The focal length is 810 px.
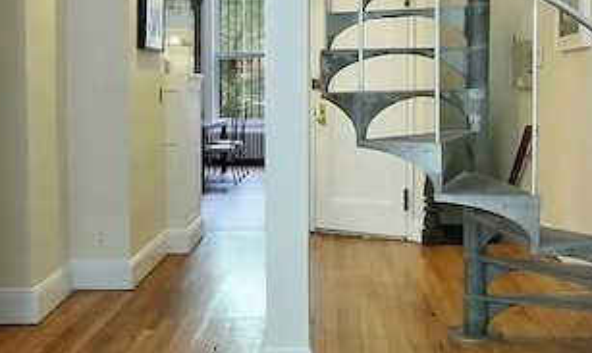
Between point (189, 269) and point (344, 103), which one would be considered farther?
point (189, 269)

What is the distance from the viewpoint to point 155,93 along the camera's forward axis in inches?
202

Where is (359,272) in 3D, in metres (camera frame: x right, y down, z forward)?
(0.40, 0.60, 5.11)

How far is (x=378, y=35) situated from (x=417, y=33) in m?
0.39

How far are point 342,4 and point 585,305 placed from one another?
3382mm

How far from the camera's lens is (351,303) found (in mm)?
4323

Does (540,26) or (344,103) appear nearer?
(344,103)

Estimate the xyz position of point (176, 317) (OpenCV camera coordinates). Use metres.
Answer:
(-0.59, 0.69, 4.05)

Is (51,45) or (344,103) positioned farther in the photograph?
(51,45)

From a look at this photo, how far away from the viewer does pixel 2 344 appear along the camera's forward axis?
3.64m

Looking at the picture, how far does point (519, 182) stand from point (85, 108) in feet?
10.1

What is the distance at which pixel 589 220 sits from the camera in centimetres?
456

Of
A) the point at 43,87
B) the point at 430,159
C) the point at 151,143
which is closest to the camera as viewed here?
the point at 430,159

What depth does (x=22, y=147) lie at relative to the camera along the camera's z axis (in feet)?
12.8

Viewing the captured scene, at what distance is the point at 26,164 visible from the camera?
3903 mm

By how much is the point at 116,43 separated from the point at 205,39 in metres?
7.26

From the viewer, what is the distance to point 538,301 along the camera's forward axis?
3.60m

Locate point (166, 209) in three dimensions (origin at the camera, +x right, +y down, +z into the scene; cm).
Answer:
(-89, 22, 559)

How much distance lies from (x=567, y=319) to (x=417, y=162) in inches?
50.9

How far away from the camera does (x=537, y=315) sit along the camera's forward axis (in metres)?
4.12

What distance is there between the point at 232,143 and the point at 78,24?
631cm

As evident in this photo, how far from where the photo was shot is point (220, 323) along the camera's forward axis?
13.0ft

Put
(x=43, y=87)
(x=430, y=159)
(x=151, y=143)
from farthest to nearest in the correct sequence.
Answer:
1. (x=151, y=143)
2. (x=43, y=87)
3. (x=430, y=159)
